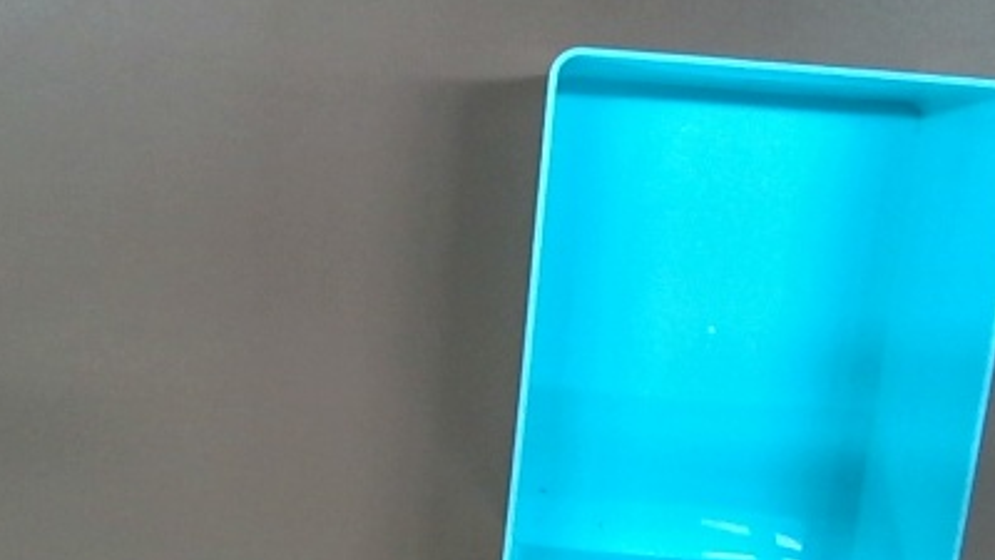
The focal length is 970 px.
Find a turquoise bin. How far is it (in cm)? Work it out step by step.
Location: (774, 242)
Opposite edges: (526, 340), (989, 384)
Span in the image = √((989 − 526)² + (384 − 340)²) = 465 px
Real span ≈ 24.1 cm
Distance from the camera = focal length × real span ÷ span in the image = 970 × 24.1 ÷ 465 = 50.3 cm
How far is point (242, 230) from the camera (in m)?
0.564
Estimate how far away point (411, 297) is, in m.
0.565
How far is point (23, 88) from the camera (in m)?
0.555
